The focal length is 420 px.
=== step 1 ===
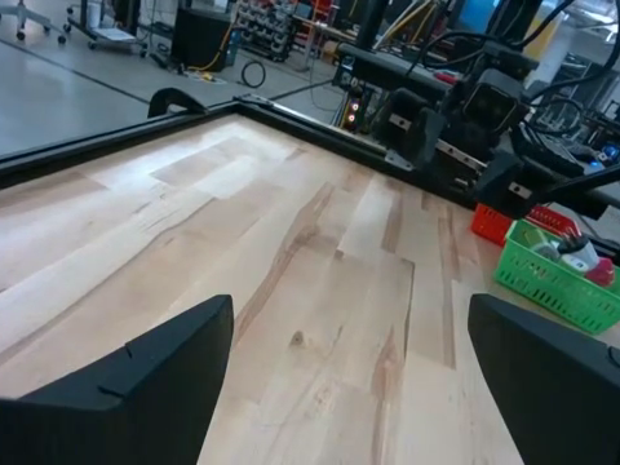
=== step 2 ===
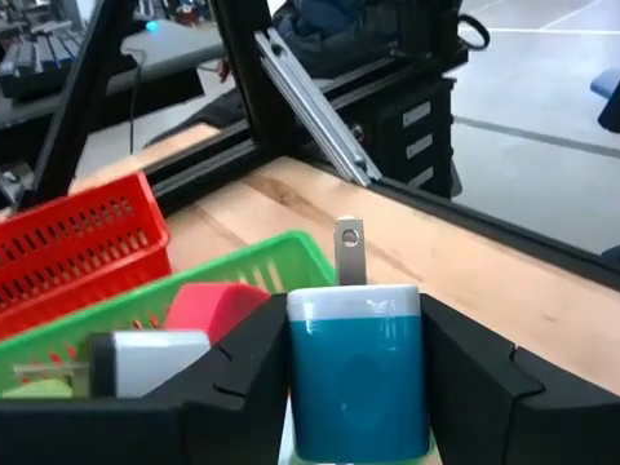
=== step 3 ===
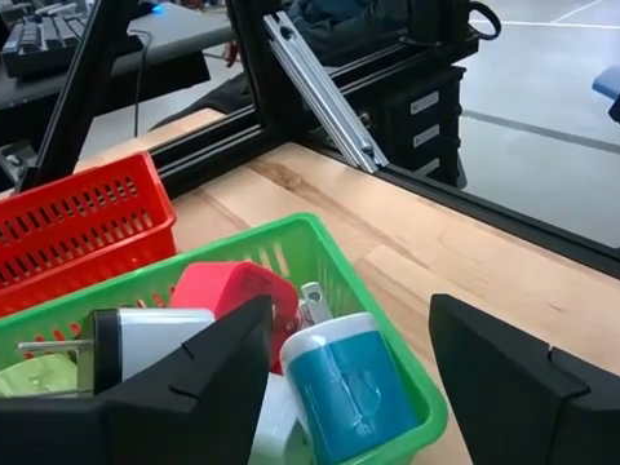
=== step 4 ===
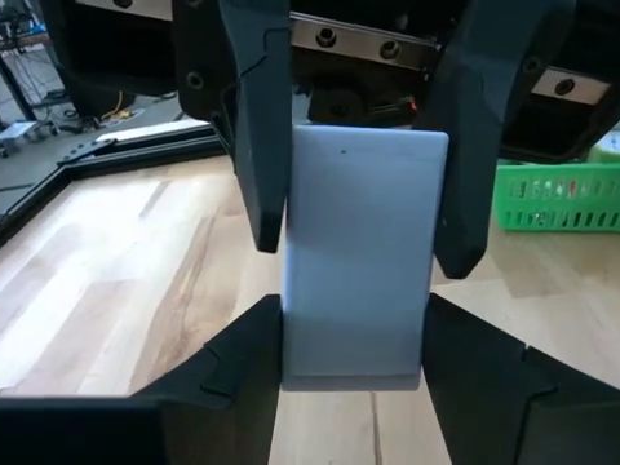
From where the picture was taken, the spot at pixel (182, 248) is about 14.0 inches away.
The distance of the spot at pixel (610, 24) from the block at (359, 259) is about 4.0 inches.
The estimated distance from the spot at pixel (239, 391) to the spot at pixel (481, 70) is 3.3 inches.
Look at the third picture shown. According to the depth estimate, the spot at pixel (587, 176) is 52.6 inches from the camera.
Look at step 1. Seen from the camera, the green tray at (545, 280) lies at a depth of 18.6 inches.
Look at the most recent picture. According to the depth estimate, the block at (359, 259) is 3.6 inches from the camera.
